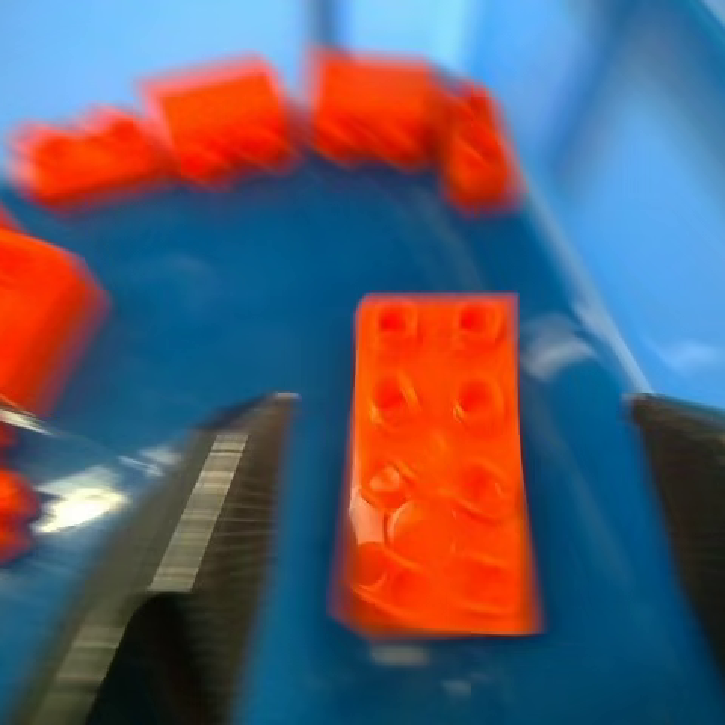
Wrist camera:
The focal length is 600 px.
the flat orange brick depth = 108 millimeters
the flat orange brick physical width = 31 millimeters
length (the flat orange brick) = 64 millimeters
